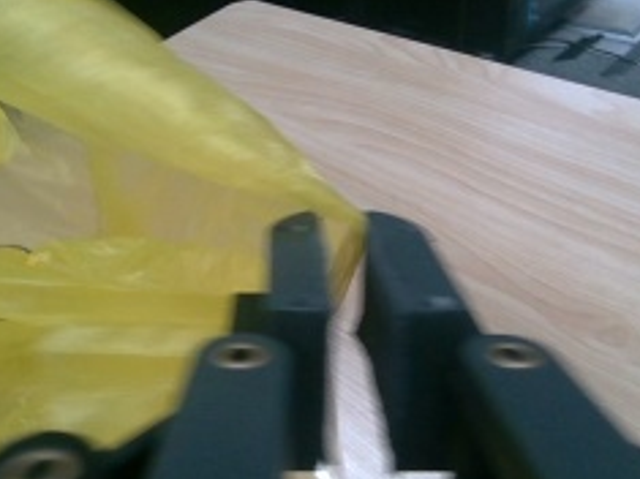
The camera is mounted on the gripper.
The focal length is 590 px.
In camera coordinates, pixel column 619, row 55 has a depth of 62.5 inches.
The estimated distance from pixel column 363, row 453 to pixel column 480, row 344 is 8.3 inches.
The direct distance between pixel column 349, row 472 and pixel column 363, row 379 works out to 1.8 inches.
